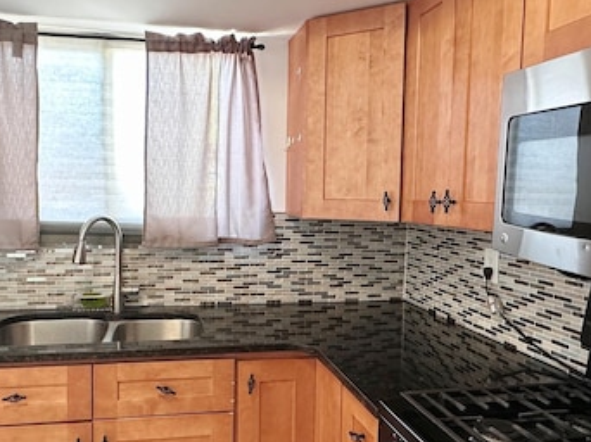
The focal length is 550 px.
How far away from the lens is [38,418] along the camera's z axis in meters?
1.74

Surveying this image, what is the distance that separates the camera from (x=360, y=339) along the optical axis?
1976 millimetres

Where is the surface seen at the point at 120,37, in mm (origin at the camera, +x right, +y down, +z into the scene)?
(-745, -776, 2330)

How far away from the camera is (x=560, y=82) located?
112 cm

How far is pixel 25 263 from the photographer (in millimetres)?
2267

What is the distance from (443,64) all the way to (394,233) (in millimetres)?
1005

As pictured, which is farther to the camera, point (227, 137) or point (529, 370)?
point (227, 137)

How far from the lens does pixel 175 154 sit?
232 cm

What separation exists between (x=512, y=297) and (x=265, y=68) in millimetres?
1413

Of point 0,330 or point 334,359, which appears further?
point 0,330

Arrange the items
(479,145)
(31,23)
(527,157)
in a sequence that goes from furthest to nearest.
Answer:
(31,23)
(479,145)
(527,157)

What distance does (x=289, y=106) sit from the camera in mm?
2479

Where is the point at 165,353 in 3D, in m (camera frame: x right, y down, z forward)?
(-0.44, 0.44, 1.81)

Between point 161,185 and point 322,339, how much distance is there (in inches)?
37.1

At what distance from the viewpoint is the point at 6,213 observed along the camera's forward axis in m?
2.18

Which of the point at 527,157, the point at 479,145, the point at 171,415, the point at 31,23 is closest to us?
the point at 527,157

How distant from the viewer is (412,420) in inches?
47.6

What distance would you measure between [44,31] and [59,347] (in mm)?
1324

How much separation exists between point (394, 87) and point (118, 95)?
1.18 meters

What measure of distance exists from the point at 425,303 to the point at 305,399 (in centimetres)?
78

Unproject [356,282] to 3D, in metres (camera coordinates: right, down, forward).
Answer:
(0.28, 0.29, 2.58)

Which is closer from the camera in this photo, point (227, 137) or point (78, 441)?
point (78, 441)

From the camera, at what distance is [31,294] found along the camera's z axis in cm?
228
